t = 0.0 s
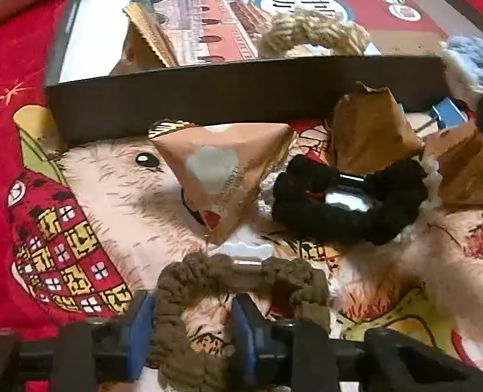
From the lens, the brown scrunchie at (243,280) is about 158 millimeters away.
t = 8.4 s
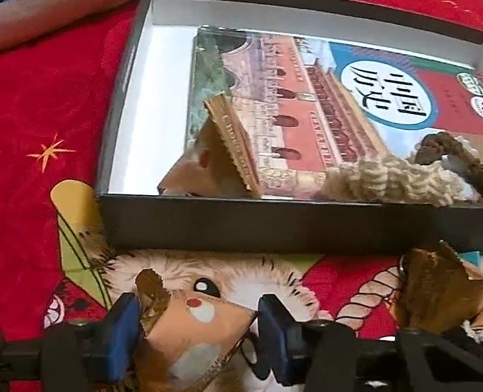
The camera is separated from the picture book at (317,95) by 285 millimeters.
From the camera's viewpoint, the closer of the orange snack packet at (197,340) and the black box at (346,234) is the orange snack packet.
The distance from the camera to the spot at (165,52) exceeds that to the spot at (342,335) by 200 millimeters.
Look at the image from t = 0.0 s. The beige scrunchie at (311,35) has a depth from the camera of 202 millimeters.
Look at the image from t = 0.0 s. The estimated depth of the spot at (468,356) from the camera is 147 millimeters.
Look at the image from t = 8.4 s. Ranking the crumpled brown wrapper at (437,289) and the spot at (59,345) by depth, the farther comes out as the crumpled brown wrapper at (437,289).
